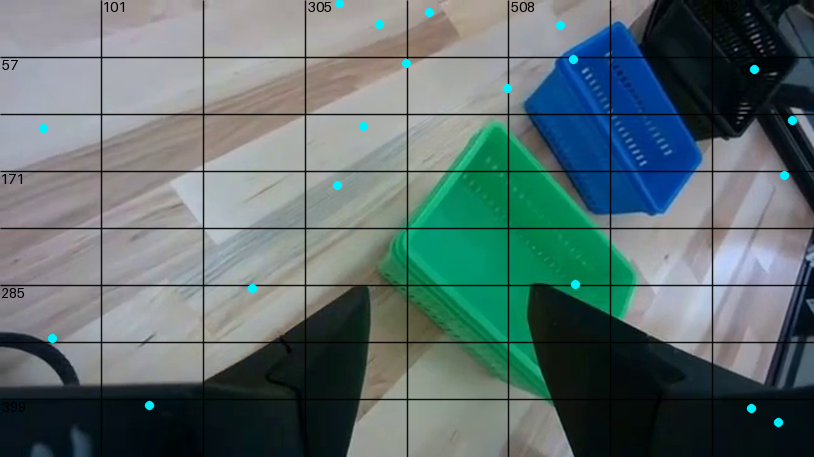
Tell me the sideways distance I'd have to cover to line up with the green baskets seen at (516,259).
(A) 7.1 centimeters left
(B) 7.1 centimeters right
(B) 7.1 centimeters right
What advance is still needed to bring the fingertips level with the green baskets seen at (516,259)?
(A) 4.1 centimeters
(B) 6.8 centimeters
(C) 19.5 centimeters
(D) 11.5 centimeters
(C) 19.5 centimeters
